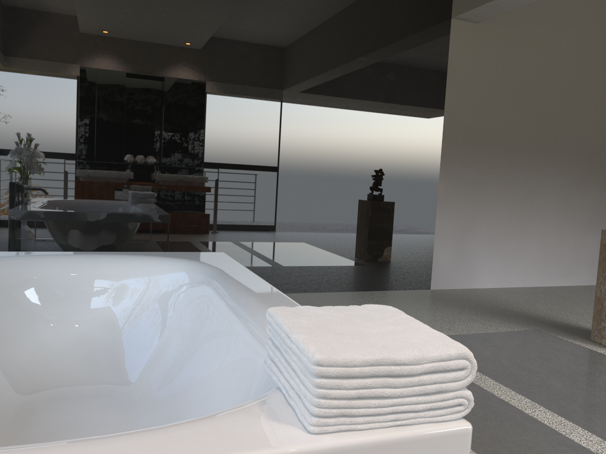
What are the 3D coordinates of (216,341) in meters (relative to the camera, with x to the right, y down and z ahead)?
(-0.29, 0.40, 1.75)

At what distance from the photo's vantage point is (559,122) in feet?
16.2

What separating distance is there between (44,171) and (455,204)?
3245mm

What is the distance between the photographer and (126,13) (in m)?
3.51

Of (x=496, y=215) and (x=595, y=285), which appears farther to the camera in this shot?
(x=595, y=285)

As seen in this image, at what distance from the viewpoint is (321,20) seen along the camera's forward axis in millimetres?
3998

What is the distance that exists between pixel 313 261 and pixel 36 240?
6.51ft

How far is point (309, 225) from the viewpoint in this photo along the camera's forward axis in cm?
412

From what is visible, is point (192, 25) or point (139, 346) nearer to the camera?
point (139, 346)

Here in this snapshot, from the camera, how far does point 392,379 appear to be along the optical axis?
0.85 metres

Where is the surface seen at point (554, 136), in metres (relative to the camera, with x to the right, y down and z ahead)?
(2.35, -0.80, 4.92)

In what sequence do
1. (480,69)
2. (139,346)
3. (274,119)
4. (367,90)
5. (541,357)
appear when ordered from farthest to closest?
(480,69) → (367,90) → (274,119) → (541,357) → (139,346)

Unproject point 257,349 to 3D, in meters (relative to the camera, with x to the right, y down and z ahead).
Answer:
(-0.12, 0.34, 1.41)

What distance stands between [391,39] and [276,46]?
980 mm

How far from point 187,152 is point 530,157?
3.12m

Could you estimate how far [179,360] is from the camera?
2.01m

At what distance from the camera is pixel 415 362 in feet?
2.82

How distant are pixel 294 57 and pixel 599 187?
3364 mm

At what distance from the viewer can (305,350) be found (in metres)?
0.84

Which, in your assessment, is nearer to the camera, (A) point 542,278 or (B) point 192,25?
(B) point 192,25

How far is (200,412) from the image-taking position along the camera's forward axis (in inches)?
62.0

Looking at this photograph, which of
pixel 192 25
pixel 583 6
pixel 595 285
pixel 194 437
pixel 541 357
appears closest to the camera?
pixel 194 437

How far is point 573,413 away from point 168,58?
3.17m
